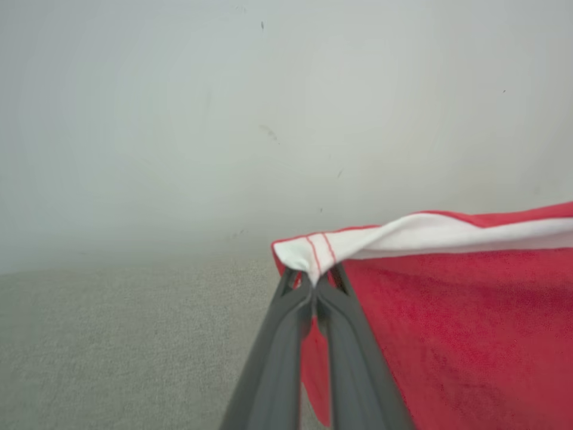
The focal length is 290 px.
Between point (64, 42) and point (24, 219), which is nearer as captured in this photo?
point (64, 42)

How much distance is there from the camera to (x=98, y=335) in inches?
9.48

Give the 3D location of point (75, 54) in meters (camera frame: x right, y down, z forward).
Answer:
(-0.284, -0.216, 0.390)

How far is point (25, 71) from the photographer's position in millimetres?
389

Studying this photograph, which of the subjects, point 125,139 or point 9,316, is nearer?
point 9,316

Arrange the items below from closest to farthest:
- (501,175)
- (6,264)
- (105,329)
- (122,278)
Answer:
(105,329), (122,278), (6,264), (501,175)

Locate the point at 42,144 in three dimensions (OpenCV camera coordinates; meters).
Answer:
(-0.369, -0.106, 0.446)

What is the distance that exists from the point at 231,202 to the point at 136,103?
8.88 inches

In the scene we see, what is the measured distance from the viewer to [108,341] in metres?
0.24

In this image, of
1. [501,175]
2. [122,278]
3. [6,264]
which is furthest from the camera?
[501,175]

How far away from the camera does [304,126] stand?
50.9 cm

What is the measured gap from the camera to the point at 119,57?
15.80 inches

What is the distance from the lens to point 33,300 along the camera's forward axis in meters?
0.27

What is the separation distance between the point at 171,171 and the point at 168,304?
298mm

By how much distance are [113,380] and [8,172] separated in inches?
17.28

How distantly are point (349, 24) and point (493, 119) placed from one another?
382mm

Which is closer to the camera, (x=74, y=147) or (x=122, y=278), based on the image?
(x=122, y=278)

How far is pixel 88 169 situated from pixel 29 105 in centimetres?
11.5

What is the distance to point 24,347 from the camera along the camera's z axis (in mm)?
228

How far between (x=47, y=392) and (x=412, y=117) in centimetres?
60.9

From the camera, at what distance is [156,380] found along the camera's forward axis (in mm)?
212

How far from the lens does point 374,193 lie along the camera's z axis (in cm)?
62.6

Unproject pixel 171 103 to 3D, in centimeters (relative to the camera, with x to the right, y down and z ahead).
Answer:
(-17.6, -17.0, 44.8)
